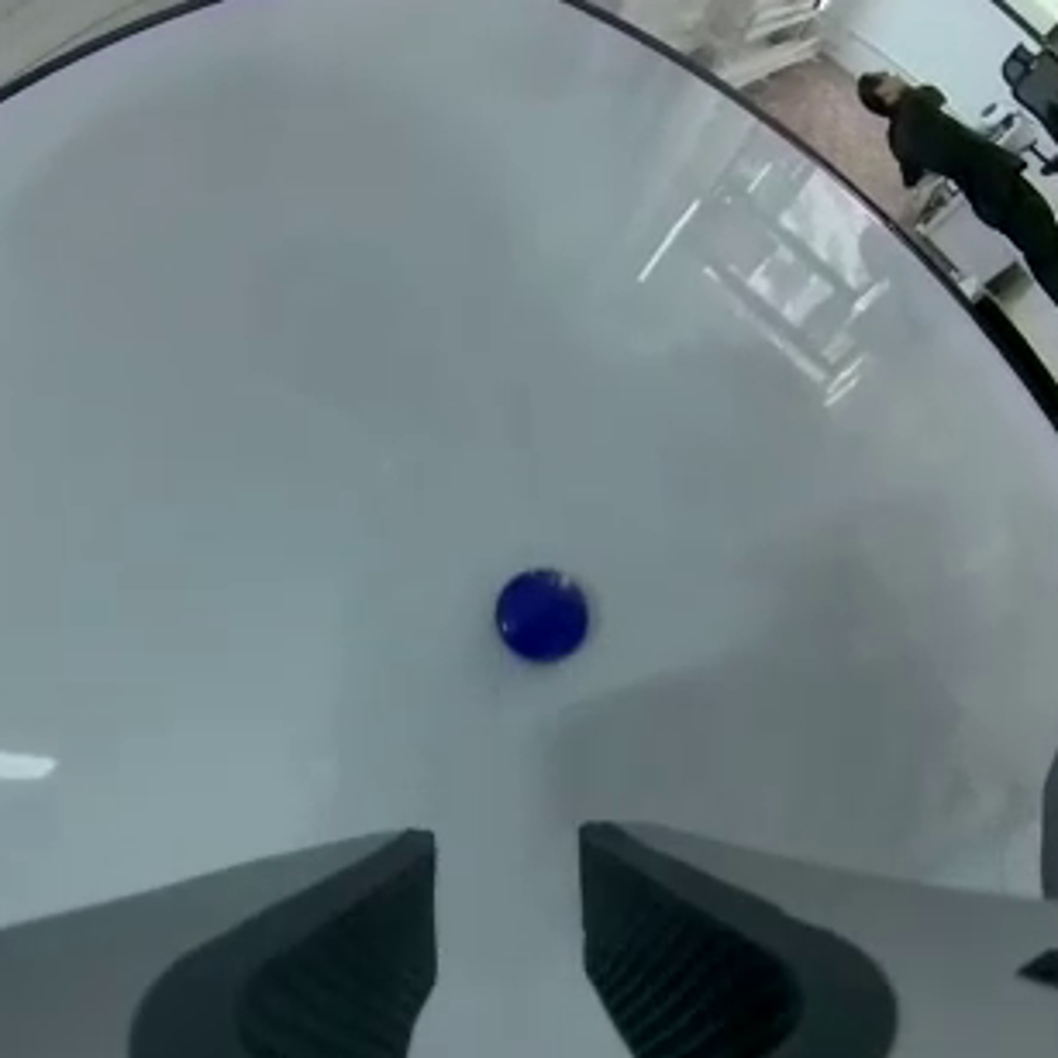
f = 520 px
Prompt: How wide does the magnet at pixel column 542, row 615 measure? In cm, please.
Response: 4.0 cm

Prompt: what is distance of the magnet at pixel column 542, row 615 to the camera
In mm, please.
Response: 211 mm

